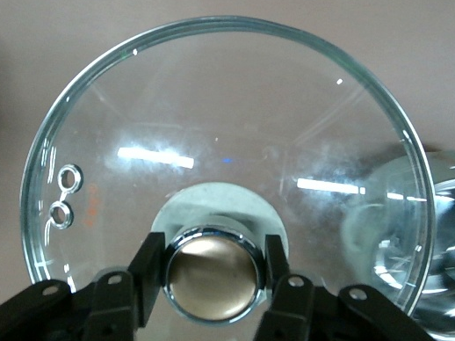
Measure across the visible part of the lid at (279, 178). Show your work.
True size ≈ 23.2 cm
Endpoints: (23, 178), (429, 178)
Size in pixels = 429 - 23 = 406 px
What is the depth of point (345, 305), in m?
0.104
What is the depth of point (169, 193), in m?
0.217
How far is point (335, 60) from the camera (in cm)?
19.5
